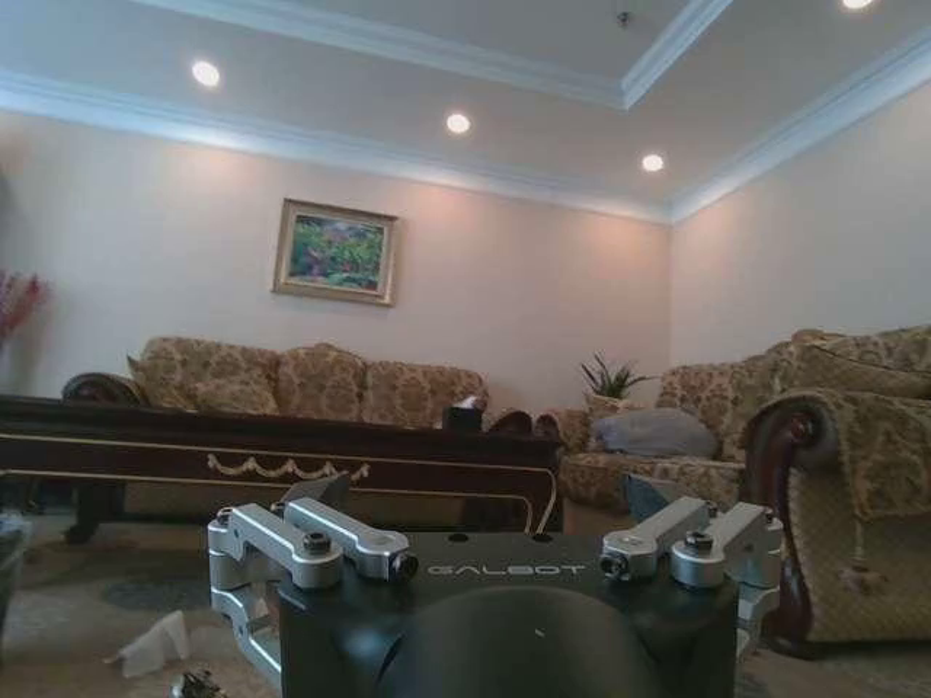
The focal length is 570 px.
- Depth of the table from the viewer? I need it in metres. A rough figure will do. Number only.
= 1.7
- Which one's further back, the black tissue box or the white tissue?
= black tissue box
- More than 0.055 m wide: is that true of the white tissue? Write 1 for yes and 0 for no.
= 1
